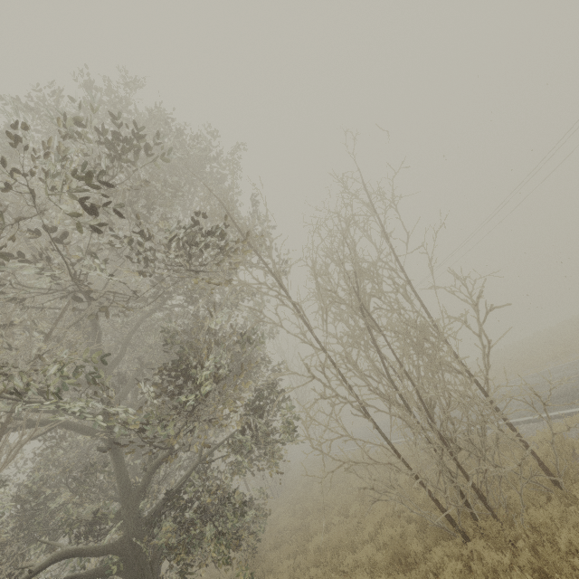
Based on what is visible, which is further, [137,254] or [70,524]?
[70,524]

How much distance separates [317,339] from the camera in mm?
7758

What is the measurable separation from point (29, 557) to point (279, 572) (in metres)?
7.45

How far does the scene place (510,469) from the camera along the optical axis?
612 cm

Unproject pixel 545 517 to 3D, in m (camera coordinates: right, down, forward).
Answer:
(4.68, 4.17, 5.30)

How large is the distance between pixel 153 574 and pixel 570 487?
10001 millimetres

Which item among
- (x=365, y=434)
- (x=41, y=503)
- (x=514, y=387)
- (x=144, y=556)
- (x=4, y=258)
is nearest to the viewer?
(x=4, y=258)

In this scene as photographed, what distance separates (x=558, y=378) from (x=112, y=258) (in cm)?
2031

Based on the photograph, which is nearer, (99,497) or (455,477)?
(455,477)

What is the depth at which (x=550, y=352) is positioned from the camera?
20.8 meters

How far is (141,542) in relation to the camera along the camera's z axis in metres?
7.59

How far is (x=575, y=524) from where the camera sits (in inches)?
214

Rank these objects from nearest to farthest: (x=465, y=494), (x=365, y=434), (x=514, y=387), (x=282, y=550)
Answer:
(x=465, y=494) < (x=282, y=550) < (x=514, y=387) < (x=365, y=434)

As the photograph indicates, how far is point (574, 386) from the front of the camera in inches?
451

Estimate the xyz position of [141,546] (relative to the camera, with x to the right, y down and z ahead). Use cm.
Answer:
(-385, 670, 754)

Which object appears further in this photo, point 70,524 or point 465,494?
point 70,524

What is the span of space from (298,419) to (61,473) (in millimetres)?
8503

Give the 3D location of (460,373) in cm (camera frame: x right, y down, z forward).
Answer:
(457, 223, 772)

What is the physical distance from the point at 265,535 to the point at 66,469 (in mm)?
10704

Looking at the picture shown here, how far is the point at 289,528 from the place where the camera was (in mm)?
12969

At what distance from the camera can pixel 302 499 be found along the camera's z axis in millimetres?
17141

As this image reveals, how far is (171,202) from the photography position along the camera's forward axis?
9.78 metres

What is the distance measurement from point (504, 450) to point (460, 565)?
220 inches
